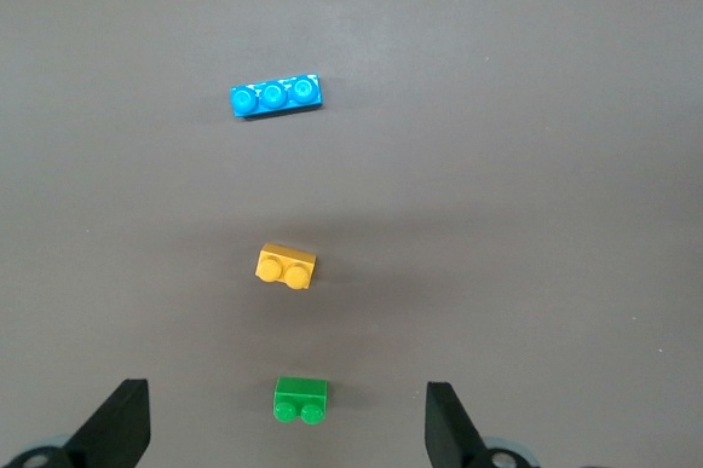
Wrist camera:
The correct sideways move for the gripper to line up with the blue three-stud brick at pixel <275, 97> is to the left.
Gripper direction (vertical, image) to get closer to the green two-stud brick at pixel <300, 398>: down.
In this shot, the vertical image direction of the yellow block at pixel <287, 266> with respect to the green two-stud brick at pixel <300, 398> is up.
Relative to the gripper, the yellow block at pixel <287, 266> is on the left.
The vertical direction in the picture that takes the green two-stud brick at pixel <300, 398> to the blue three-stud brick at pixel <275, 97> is up.
